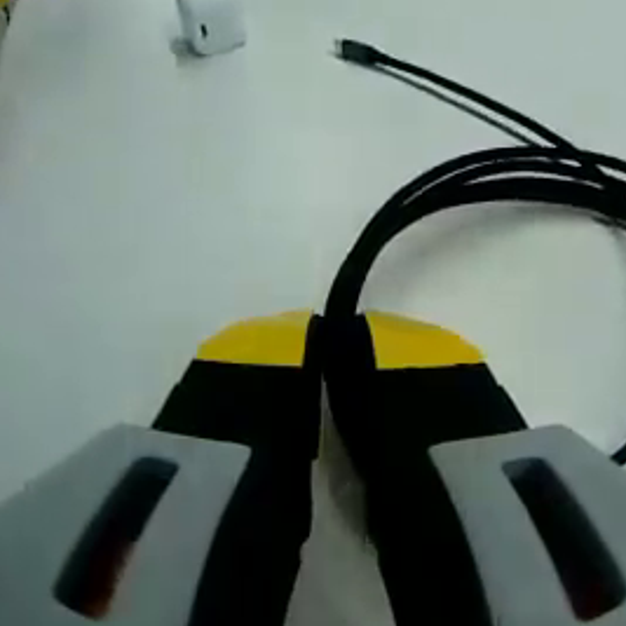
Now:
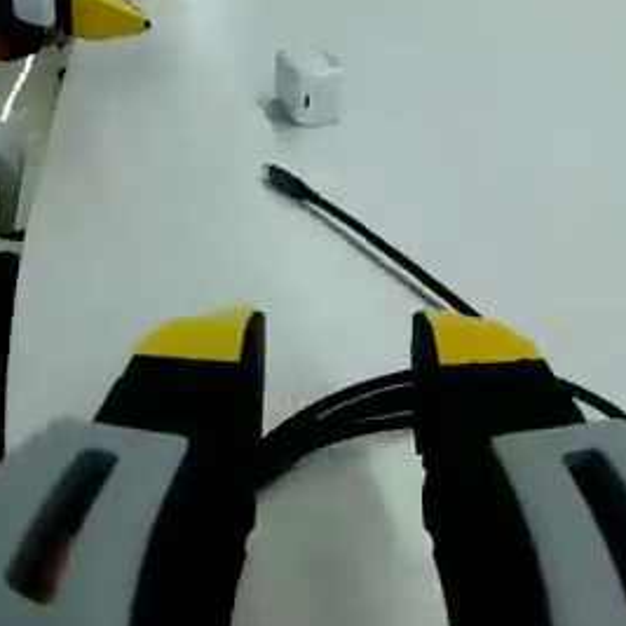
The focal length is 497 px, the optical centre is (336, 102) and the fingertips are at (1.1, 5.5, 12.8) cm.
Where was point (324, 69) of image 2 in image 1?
out of view
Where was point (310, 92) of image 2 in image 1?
[206, 21]
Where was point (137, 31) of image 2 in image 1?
out of view
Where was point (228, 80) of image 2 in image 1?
[134, 27]
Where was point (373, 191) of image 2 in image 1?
[277, 104]
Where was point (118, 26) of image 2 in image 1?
out of view
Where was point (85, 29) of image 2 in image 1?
out of view
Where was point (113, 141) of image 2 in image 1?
[34, 110]
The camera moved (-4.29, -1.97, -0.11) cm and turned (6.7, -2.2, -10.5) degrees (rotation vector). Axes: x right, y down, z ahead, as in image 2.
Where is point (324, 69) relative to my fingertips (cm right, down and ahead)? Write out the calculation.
Match in image 1: out of view, so can't triangulate
Estimated depth ≈ 29.9 cm
Right of the camera = (x − centre x) × depth ÷ focal length = (324 − 336) × 29.9 ÷ 497 = -0.7 cm
Down from the camera = (y − centre y) × depth ÷ focal length = (69 − 102) × 29.9 ÷ 497 = -2.0 cm
Offset = (right, down, depth) − fingertips = (-0.7, -2.0, 29.9) − (1.1, 5.5, 12.8) = (-1.8, -7.5, 17.1) cm
Between the fingers? no
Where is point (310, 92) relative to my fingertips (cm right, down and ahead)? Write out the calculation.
Match in image 1: (206, 21)
Lens distortion: small
With the camera's turn undone = (206, 21) rotated by (-6.7, 2.2, 10.5) degrees = (239, 60)
Parallax in x = 239 − 310 = -71 px
Pixels from centre = 239 − 336 = -97 px
Depth = (focal length × move right − pixels from centre × move ahead) ÷ parallax = (497 × (-4.29) − (-97) × (-0.11)) ÷ (-71) = (-2132.13 − 10.67) ÷ (-71) = -2142.8 ÷ (-71) = 30.2 cm
Right of the camera = (x − centre x) × depth ÷ focal length = (310 − 336) × 30.2 ÷ 497 = -1.6 cm
Down from the camera = (y − centre y) × depth ÷ focal length = (92 − 102) × 30.2 ÷ 497 = -0.6 cm
Offset = (right, down, depth) − fingertips = (-1.6, -0.6, 30.2) − (1.1, 5.5, 12.8) = (-2.7, -6.1, 17.4) cm
Between the fingers? no
